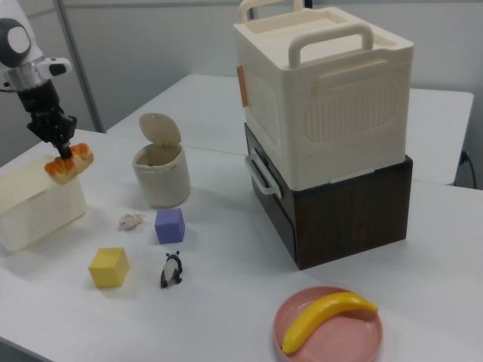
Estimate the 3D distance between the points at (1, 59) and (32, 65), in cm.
10.5
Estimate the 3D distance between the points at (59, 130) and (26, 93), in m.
0.108
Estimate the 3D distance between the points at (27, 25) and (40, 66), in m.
0.083
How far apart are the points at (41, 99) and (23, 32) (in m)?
0.145
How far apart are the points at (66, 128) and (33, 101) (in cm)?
8.5
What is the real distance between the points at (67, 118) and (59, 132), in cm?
4.6
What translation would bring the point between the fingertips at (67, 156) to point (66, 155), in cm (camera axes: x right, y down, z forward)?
0.2, -0.1, -1.6
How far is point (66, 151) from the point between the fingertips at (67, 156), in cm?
2.0
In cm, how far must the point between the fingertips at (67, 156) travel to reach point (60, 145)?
3.6
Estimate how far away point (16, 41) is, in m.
0.849
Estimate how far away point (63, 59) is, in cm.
98.4
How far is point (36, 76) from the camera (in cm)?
94.2
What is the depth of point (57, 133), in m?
1.021
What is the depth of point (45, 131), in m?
1.025
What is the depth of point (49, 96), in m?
0.976
